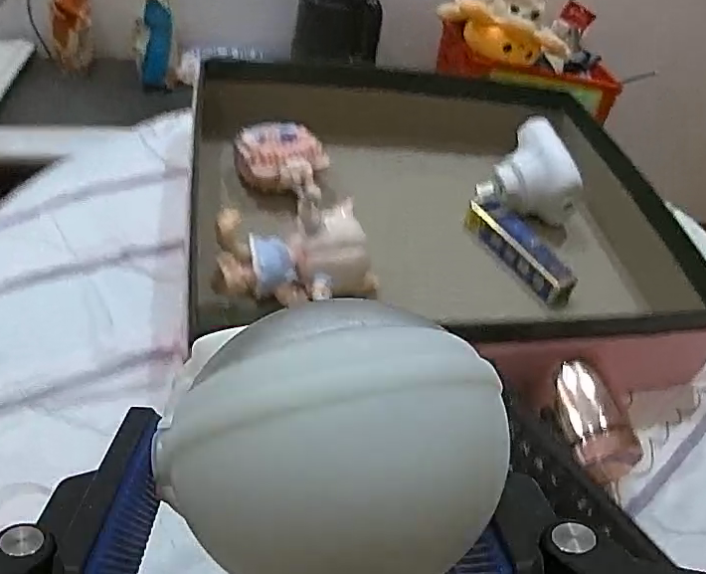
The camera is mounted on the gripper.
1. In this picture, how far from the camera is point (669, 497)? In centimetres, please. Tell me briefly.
Close to 26.7 centimeters.
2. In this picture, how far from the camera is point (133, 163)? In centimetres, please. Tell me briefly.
That's 37.5 centimeters.
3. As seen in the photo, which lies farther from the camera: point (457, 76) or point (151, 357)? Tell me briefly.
The farther one is point (457, 76).
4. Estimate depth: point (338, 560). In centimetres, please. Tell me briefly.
It's roughly 7.0 centimeters from the lens.
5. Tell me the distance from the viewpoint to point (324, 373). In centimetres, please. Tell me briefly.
The camera is 7.0 centimeters from point (324, 373).
